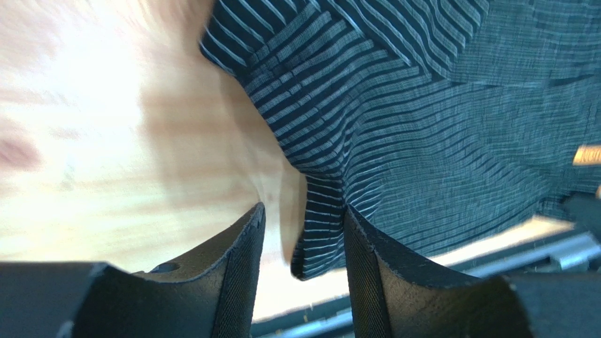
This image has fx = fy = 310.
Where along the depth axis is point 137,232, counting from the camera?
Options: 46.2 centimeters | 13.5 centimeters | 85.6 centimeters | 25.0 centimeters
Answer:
13.5 centimeters
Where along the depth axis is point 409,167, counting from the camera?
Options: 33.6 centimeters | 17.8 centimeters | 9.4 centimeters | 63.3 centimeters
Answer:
17.8 centimeters
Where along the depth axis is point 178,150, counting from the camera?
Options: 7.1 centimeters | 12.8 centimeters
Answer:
12.8 centimeters
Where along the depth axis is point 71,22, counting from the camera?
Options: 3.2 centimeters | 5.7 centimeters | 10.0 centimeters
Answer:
10.0 centimeters
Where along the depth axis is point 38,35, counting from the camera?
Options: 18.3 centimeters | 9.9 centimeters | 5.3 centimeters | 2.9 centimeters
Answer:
9.9 centimeters
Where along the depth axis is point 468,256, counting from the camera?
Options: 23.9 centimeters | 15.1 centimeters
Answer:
23.9 centimeters
